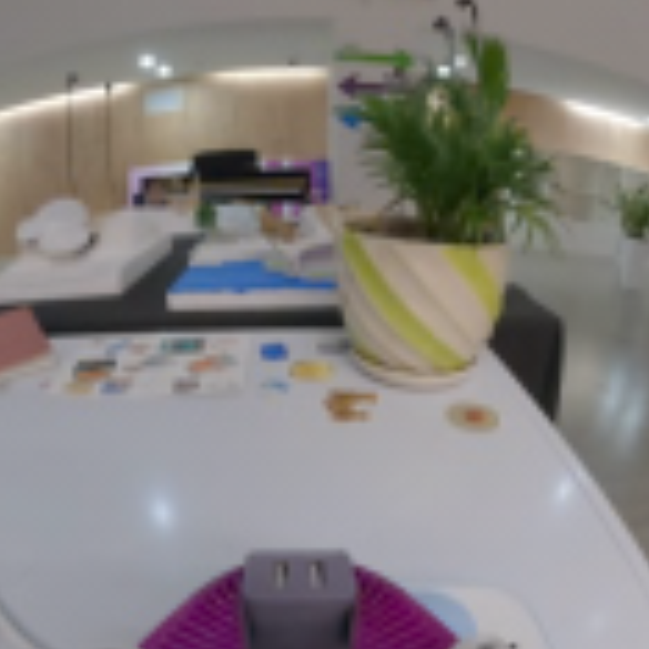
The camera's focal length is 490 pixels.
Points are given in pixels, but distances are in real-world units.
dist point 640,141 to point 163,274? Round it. 6.6 metres.
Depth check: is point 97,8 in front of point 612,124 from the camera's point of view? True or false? True.
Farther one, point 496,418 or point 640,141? Point 640,141.
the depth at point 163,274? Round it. 1.0 metres.
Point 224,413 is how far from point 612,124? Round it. 6.6 metres.
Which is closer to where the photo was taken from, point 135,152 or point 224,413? Point 224,413.
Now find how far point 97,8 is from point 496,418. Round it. 4.2 metres.
